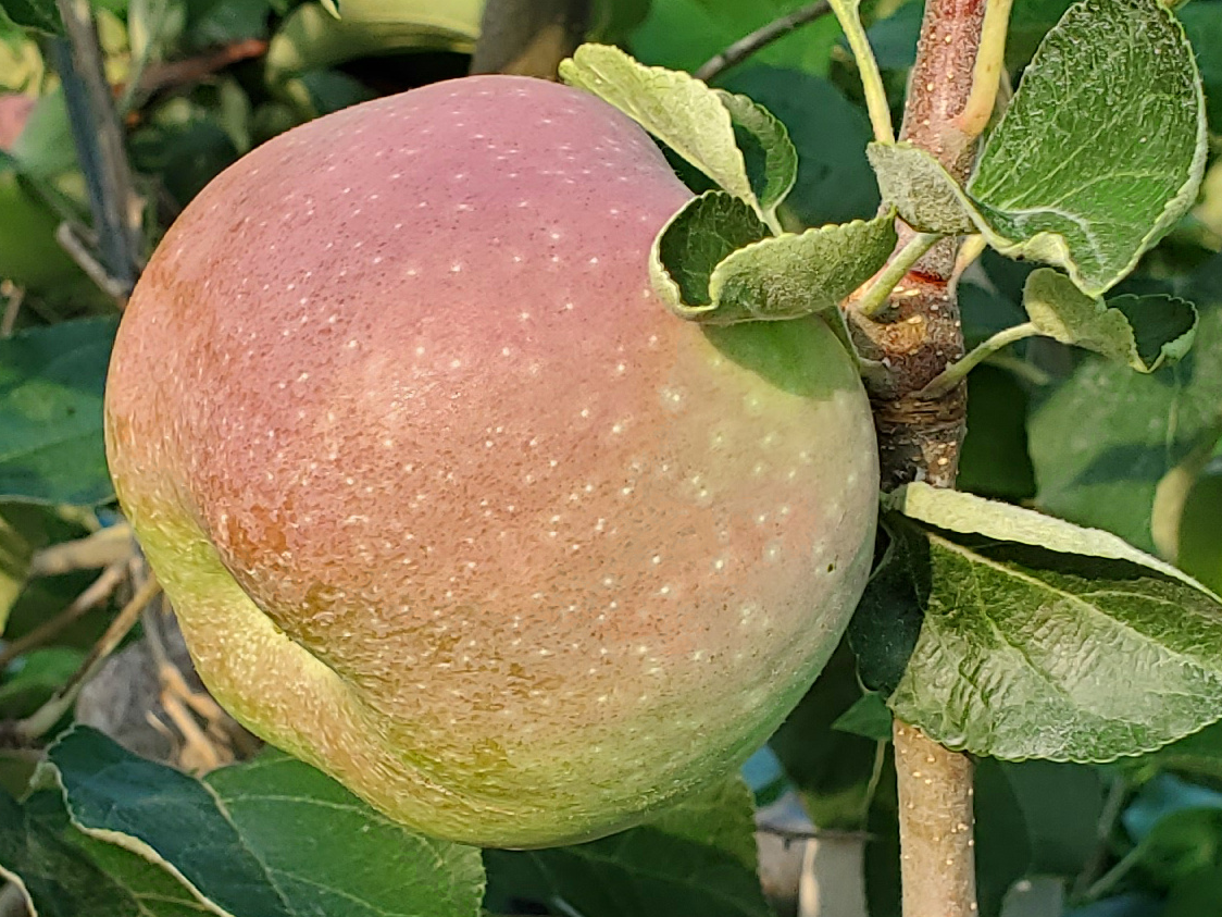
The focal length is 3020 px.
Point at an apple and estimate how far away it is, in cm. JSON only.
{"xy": [484, 467], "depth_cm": 28.4}
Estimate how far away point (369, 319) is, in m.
0.29
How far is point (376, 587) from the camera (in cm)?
28.8
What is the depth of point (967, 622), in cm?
29.0
